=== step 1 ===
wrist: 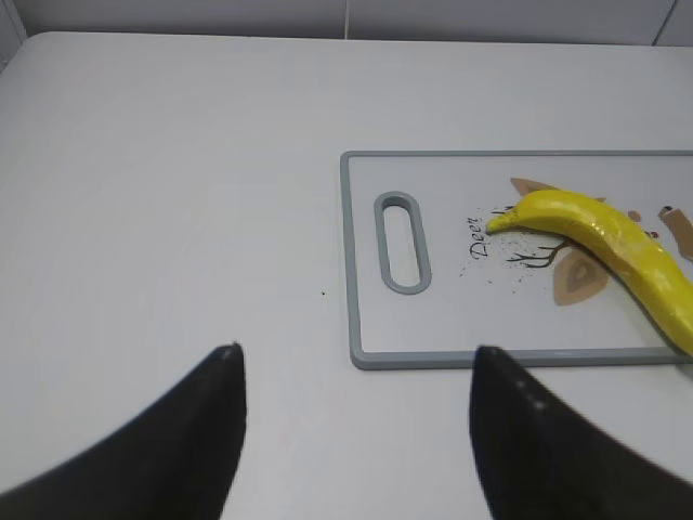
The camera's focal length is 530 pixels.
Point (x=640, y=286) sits 40.0 centimetres from the camera.
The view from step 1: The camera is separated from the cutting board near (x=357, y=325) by 39.1 centimetres.
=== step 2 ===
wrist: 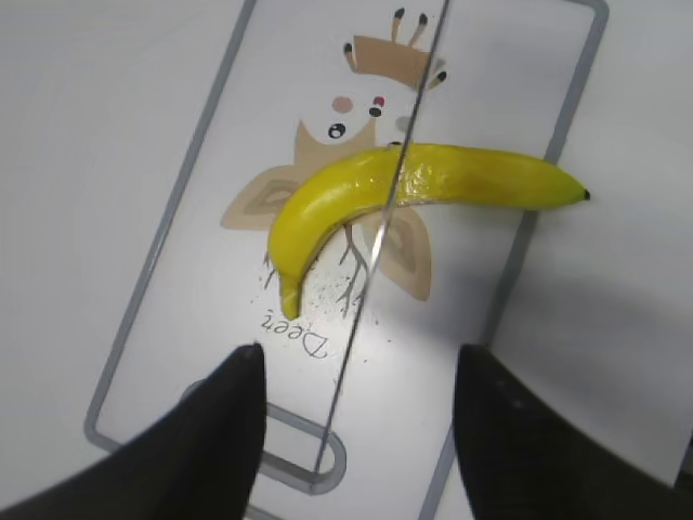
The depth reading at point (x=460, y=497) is 31.8 centimetres.
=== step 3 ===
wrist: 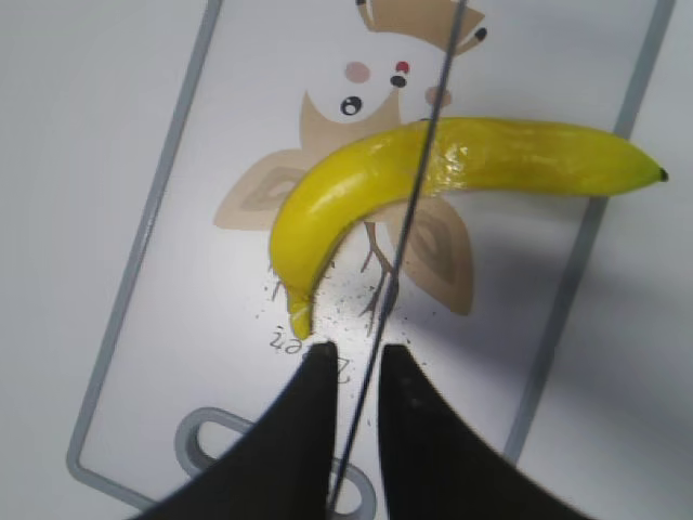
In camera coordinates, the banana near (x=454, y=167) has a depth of 23.6 centimetres.
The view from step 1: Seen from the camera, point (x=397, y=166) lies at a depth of 50.8 centimetres.
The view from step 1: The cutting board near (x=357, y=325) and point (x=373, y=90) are 30.7 centimetres apart.
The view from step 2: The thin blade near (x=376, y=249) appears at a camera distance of 32.6 centimetres.
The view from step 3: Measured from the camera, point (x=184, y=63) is 28.6 centimetres away.
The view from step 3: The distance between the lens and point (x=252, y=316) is 28.5 centimetres.
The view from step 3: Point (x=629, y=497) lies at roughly 26.2 centimetres from the camera.
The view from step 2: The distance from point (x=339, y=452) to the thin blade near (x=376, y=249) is 12.6 centimetres.
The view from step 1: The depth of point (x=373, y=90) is 59.2 centimetres.
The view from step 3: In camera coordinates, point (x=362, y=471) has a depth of 27.8 centimetres.
